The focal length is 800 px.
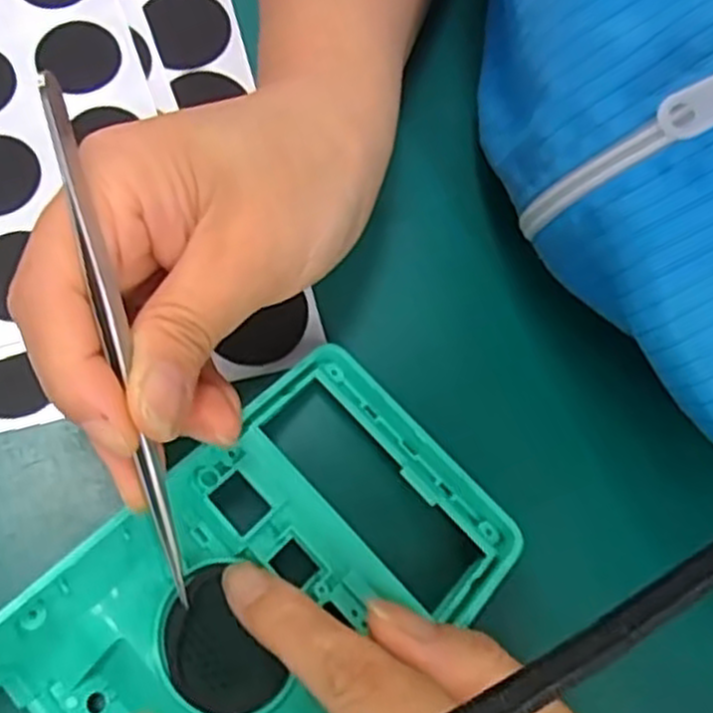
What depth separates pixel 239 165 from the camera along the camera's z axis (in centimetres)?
18.3

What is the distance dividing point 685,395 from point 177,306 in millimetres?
128

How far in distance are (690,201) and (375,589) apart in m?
0.123

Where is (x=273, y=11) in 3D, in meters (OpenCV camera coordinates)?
(-0.026, -0.106, 0.232)

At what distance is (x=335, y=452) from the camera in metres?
0.247

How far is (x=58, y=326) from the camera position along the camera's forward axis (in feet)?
0.535

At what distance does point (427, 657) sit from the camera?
19.7 centimetres

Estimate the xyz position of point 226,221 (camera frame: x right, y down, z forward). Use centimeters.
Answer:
(-3.1, -3.2, 18.4)

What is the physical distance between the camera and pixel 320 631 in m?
0.198

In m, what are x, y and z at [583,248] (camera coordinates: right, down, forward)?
(0.058, -0.030, 0.220)

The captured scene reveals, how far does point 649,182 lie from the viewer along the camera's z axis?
0.199m

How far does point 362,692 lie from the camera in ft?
0.618

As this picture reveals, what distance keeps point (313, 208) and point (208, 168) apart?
0.028 meters

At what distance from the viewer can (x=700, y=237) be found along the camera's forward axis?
0.197 m

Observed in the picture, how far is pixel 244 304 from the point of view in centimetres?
19.2

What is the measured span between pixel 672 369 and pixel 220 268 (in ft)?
0.380
